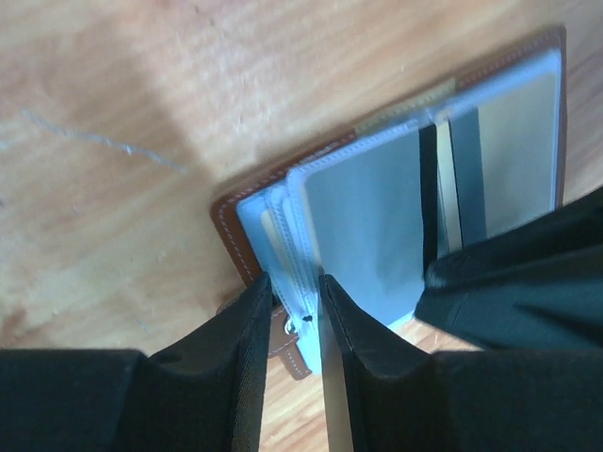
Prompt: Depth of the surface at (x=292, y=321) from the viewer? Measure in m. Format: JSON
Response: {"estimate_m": 0.16}

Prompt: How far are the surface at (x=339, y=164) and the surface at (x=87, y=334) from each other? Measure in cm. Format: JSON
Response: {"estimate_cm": 10}

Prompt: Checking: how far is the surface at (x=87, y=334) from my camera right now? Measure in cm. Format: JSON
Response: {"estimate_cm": 14}

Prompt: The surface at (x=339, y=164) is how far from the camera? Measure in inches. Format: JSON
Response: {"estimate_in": 5}

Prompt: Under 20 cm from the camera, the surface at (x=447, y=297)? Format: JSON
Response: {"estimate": true}

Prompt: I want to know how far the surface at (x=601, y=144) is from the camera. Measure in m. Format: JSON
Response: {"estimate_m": 0.21}

